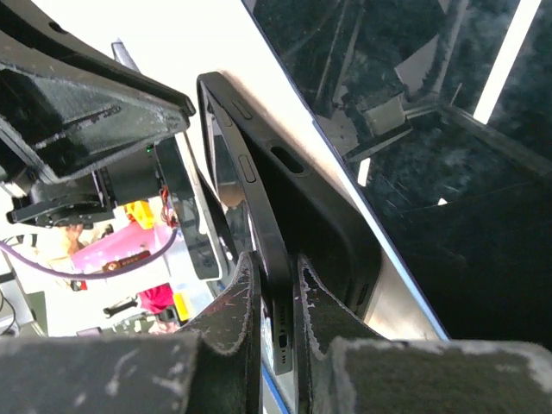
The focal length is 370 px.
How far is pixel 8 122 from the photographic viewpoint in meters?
0.190

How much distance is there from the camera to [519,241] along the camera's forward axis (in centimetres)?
6.2

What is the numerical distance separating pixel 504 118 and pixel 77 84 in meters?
0.189

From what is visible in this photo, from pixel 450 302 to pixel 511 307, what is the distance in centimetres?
1.5

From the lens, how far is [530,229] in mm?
59

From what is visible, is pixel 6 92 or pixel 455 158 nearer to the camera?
pixel 455 158

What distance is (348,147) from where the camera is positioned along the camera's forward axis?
0.324 feet

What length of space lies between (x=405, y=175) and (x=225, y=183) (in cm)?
14.9

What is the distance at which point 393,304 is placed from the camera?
0.120 meters

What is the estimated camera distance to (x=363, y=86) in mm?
87

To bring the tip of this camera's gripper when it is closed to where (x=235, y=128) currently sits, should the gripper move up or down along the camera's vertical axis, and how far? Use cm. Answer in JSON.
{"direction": "up", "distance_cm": 5.5}

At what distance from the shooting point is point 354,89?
0.296 feet

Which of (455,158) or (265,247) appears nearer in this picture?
(455,158)

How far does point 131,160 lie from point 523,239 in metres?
0.421

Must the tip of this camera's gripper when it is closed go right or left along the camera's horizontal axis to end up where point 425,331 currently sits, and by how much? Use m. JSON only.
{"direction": "right", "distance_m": 0.042}

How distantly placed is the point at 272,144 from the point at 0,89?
14.1 cm

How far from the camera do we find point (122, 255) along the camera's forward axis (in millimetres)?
824

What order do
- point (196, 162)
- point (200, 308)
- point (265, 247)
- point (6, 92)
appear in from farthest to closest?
point (200, 308) > point (196, 162) > point (6, 92) > point (265, 247)

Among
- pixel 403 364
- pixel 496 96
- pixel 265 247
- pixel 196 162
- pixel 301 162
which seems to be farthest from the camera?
pixel 196 162

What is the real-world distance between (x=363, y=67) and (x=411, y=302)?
7.0 cm

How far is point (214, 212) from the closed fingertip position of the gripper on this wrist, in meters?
0.176

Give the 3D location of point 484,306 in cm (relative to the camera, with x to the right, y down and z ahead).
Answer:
(4.2, 2.0, 7.3)

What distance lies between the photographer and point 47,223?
0.394 metres

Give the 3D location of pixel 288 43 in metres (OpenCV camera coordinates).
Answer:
(0.004, -0.048, 0.110)

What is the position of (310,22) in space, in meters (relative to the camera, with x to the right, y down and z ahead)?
(0.009, -0.049, 0.098)

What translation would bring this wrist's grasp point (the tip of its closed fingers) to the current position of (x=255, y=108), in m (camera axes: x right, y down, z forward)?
(-0.012, -0.068, 0.027)

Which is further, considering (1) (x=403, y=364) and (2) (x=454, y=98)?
(2) (x=454, y=98)
